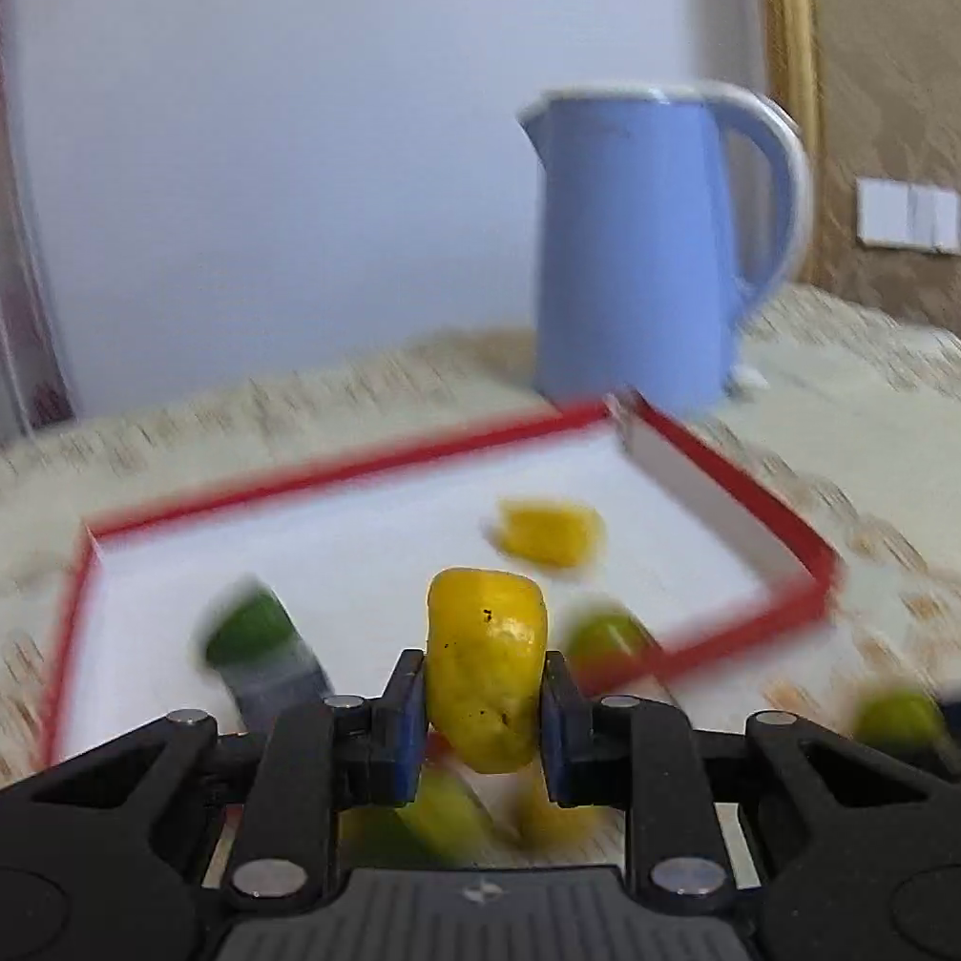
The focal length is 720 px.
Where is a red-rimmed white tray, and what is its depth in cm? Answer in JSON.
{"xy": [706, 556], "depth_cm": 33.5}
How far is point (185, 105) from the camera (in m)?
0.962
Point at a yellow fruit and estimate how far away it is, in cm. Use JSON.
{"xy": [484, 660], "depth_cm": 13.4}
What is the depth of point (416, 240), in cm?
107.7
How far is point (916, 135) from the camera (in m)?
0.774
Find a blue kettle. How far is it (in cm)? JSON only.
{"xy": [648, 294], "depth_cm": 46.3}
